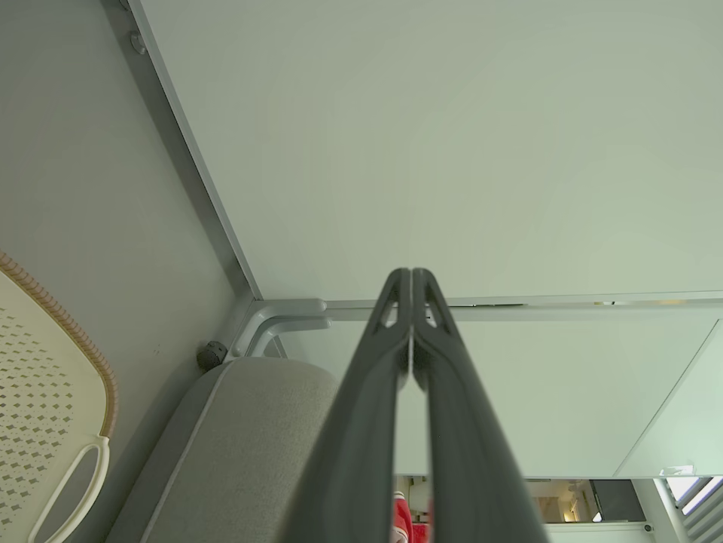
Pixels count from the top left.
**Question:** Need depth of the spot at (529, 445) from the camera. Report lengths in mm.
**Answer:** Somewhere near 1276 mm.

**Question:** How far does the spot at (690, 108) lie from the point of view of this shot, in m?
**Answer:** 0.530 m, roughly.

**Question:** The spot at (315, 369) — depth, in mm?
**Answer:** Roughly 740 mm from the viewpoint.

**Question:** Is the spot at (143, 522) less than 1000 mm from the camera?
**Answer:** Yes.

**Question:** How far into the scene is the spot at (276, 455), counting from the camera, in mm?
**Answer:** About 586 mm.

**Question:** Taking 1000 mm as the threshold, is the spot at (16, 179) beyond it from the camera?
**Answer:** No.

